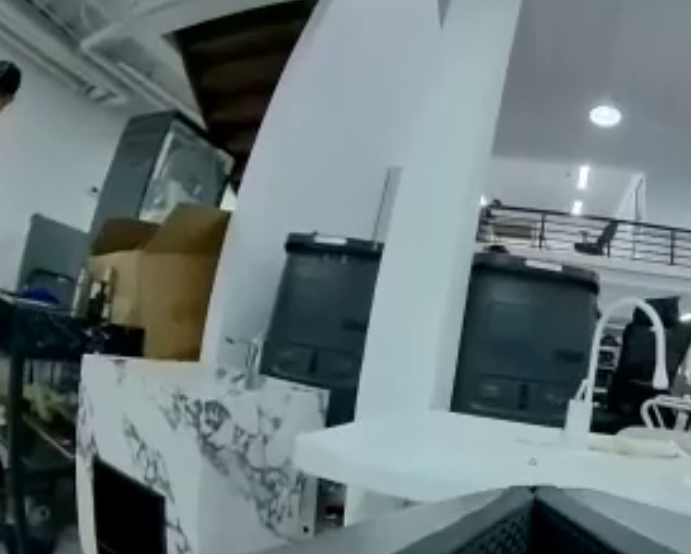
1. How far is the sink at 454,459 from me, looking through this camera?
From where the picture was taken, the sink at 454,459 is about 58.0 cm away.
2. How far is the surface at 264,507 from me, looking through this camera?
From where the picture was taken, the surface at 264,507 is about 88.8 cm away.
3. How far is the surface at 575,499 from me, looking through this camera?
From where the picture was taken, the surface at 575,499 is about 7.6 cm away.
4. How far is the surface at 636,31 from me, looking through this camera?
From where the picture was taken, the surface at 636,31 is about 352.9 cm away.
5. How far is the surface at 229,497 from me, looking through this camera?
From where the picture was taken, the surface at 229,497 is about 79.6 cm away.
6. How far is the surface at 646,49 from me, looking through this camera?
From where the picture was taken, the surface at 646,49 is about 364.9 cm away.
